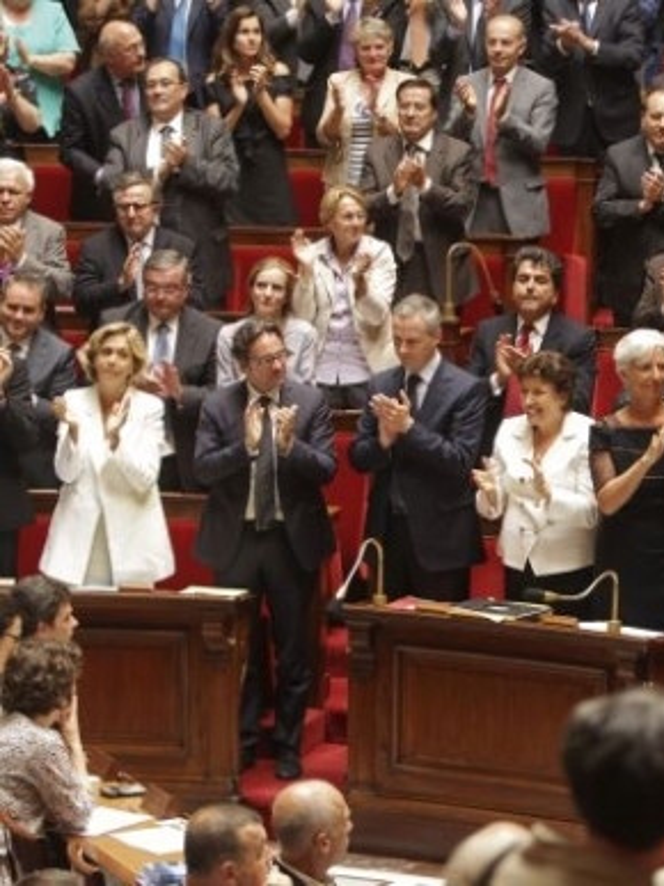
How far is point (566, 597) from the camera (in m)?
14.031
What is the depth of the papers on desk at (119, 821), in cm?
1159.4
